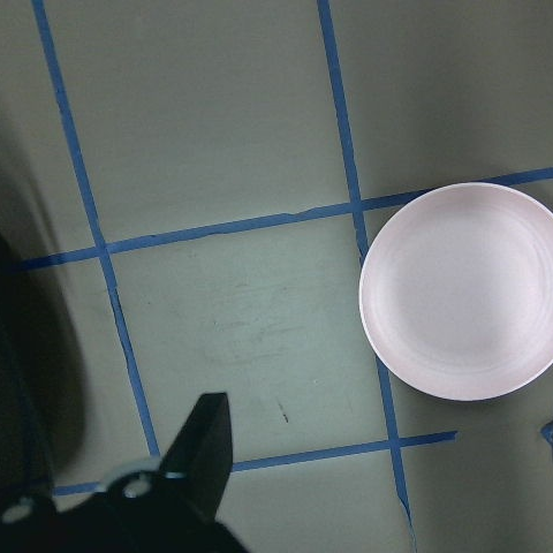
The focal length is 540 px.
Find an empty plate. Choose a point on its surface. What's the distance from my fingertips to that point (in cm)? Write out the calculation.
Where the fingertips would meet: at (391, 405), depth ~ 15.9 cm
Empty plate: at (470, 289), depth ~ 49.8 cm
Ahead = object depth - fingertip depth = 49.8 - 15.9 = 33.9 cm
Right of the fingertips ~ 9.7 cm
Down from the fingertips ~ -2.5 cm
Straight-line distance = sqrt(ahead**2 + right**2 + down**2) = sqrt(33.9**2 + 9.7**2 + (-2.5)**2) = 35.3 cm
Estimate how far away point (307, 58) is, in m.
0.461
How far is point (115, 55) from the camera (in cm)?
46.2
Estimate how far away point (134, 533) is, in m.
0.084
